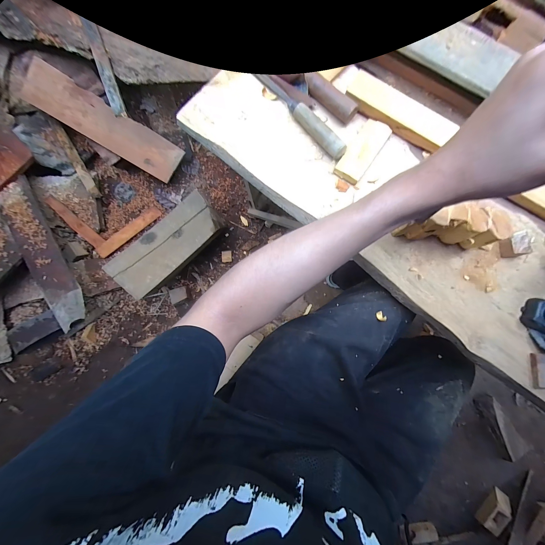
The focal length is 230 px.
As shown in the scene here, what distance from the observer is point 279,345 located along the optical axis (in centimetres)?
42.3

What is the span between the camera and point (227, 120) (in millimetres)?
431

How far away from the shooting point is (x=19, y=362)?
991 millimetres

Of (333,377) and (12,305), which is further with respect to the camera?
(12,305)

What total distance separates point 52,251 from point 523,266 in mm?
1307

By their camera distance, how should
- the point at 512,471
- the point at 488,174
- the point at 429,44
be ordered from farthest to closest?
the point at 512,471, the point at 429,44, the point at 488,174

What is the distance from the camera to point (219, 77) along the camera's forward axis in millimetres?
436

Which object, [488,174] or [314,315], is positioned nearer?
[488,174]

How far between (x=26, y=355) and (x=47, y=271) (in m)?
0.432

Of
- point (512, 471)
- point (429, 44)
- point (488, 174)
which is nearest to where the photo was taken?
point (488, 174)

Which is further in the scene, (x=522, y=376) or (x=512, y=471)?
(x=512, y=471)

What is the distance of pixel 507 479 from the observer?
936 millimetres

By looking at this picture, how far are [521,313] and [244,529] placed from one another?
51.1 centimetres

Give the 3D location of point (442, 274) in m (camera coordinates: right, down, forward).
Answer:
(0.297, 0.004, 0.406)

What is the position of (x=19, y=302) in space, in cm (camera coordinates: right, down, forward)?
(-107.9, 12.6, 99.3)

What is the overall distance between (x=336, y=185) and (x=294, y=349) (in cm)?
30.1

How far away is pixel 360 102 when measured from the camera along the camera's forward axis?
15.70 inches

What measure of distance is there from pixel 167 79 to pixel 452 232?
2.987 feet

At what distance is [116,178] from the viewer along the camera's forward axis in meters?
1.058

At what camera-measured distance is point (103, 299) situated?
1.003 meters

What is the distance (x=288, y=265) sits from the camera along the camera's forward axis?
24.1 centimetres

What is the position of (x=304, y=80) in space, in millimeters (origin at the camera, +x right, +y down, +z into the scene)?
(56, -338, 411)

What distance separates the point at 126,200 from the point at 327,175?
3.272 ft
